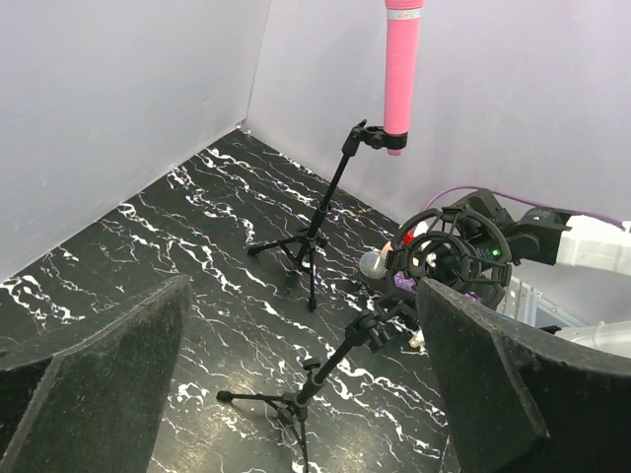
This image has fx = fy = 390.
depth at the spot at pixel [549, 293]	88.9 centimeters.
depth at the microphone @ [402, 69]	44.4 centimeters.
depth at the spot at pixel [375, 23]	72.0 centimeters.
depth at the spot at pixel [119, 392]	9.5 centimeters.
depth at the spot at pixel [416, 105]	76.6 centimeters.
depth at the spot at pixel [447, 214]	31.8 centimeters.
